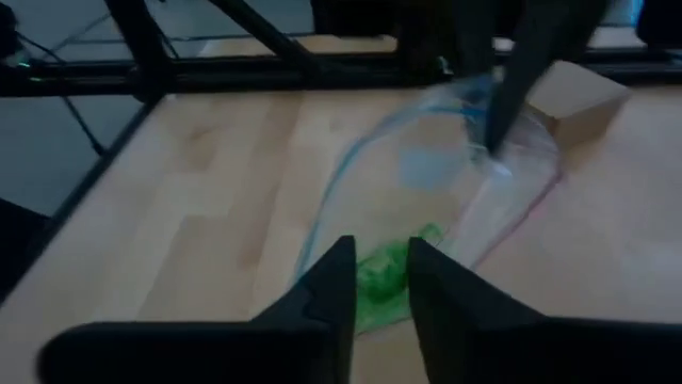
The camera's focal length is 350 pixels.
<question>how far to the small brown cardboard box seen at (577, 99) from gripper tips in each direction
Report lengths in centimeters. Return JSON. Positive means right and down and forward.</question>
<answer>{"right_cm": 22.0, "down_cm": -2.3, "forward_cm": 25.7}</answer>
